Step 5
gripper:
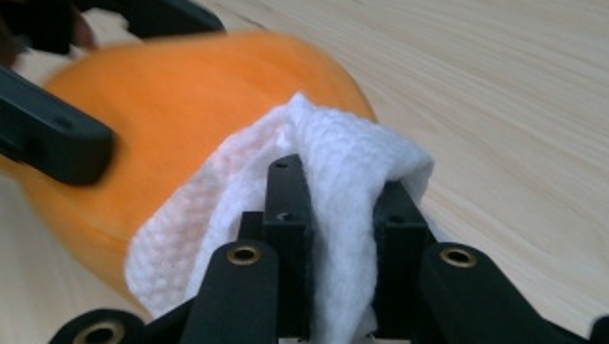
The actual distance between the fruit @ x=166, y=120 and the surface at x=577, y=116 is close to 9 inches.
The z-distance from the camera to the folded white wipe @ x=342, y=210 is 3 inches.
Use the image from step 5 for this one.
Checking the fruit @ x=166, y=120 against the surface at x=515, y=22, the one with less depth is the fruit @ x=166, y=120.
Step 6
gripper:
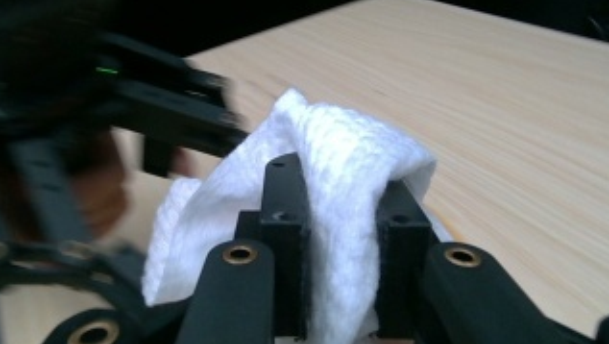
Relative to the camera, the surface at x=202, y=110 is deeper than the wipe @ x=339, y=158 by 3 inches.
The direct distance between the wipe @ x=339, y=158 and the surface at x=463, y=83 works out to 15 inches.
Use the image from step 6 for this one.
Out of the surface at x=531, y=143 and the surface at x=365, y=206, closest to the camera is the surface at x=365, y=206.
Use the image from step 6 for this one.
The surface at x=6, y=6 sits 5 inches from the camera.
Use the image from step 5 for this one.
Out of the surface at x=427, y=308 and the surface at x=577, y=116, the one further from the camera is the surface at x=577, y=116.
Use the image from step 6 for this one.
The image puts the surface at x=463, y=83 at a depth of 16 inches.
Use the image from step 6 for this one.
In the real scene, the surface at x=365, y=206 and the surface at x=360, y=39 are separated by 19 inches, point to point.
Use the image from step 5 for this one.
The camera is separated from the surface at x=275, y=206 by 3 inches.
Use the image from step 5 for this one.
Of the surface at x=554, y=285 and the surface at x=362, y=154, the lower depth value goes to the surface at x=362, y=154.
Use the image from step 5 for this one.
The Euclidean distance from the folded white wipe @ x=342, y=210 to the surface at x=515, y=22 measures 12 inches.
